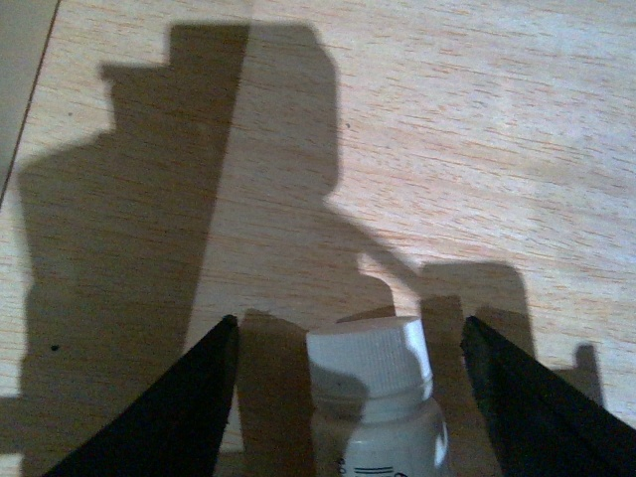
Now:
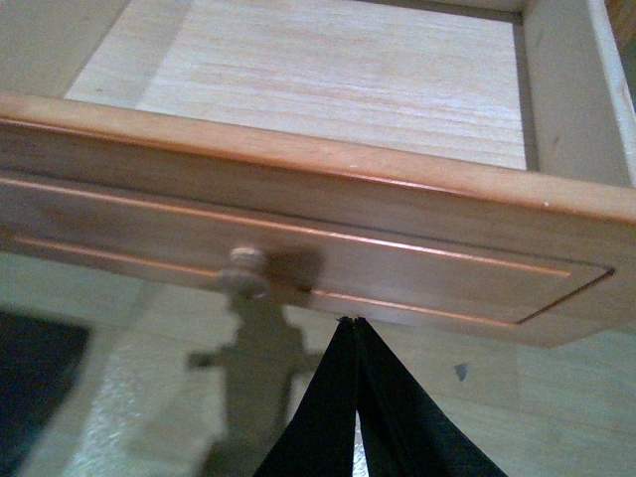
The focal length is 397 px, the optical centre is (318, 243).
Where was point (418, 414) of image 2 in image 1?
on the gripper
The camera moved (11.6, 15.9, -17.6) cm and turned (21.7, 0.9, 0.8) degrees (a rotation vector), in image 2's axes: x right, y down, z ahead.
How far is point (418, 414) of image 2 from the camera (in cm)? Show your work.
In image 1: it moves with the camera, so can't triangulate
Depth ≈ 6.7 cm
